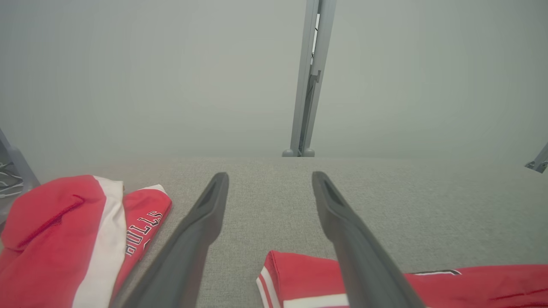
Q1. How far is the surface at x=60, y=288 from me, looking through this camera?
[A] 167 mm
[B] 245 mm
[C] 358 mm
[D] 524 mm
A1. A

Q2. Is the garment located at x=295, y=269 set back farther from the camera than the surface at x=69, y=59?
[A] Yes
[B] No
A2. B

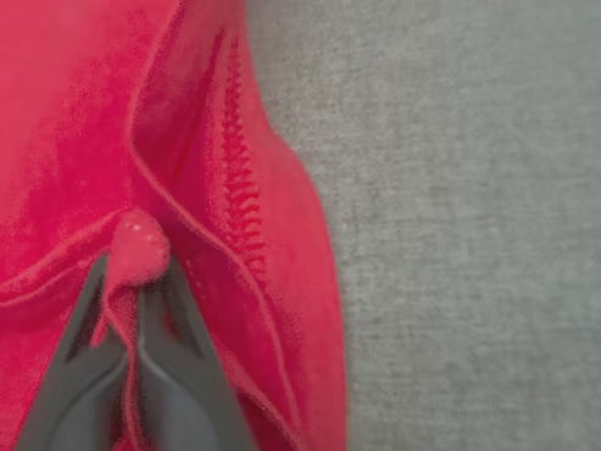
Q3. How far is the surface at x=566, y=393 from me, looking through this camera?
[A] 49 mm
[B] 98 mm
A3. B

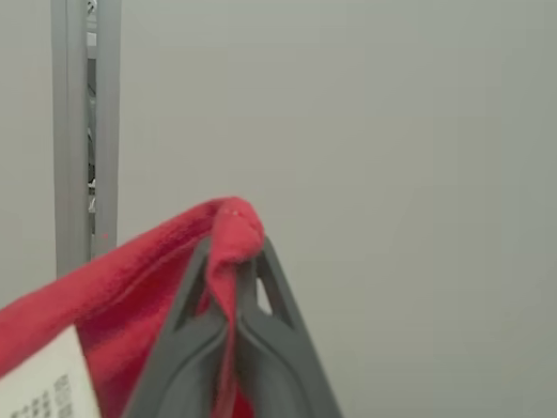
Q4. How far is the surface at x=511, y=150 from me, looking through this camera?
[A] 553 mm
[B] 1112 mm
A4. A

